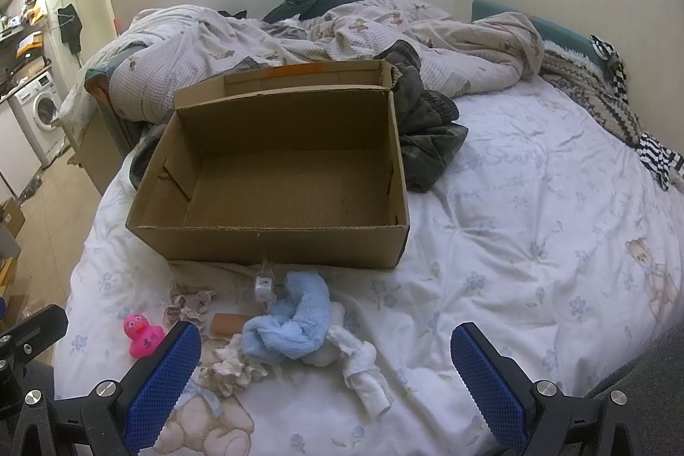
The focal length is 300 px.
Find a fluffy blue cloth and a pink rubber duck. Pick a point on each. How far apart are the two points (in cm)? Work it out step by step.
Fluffy blue cloth: at (295, 325), depth ≈ 23.6 cm
Pink rubber duck: at (146, 336), depth ≈ 24.2 cm
Gap in the image plane ≈ 15.1 cm
Depth gap = 24.2 - 23.6 = 0.6 cm
Distance = √(gap in the image plane² + depth gap²) = √(15.1² + 0.6²) = 15.1 cm
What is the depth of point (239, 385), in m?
0.231
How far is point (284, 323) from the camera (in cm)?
23.5
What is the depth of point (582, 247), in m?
0.280
